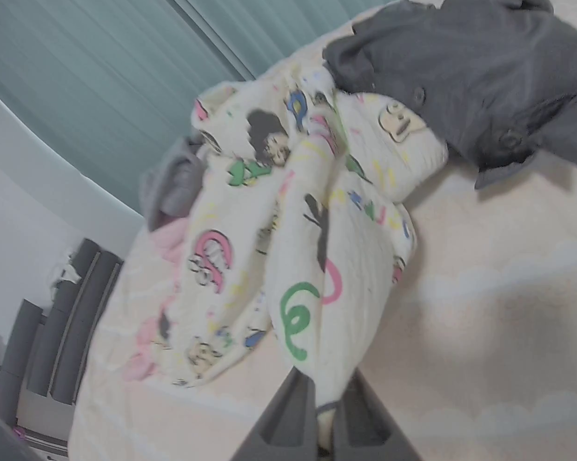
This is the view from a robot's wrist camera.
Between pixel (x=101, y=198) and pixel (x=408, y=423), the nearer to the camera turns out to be pixel (x=408, y=423).
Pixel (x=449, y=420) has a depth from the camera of 79 mm.
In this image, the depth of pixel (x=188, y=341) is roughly 189 mm.
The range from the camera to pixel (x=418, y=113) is 133 mm.
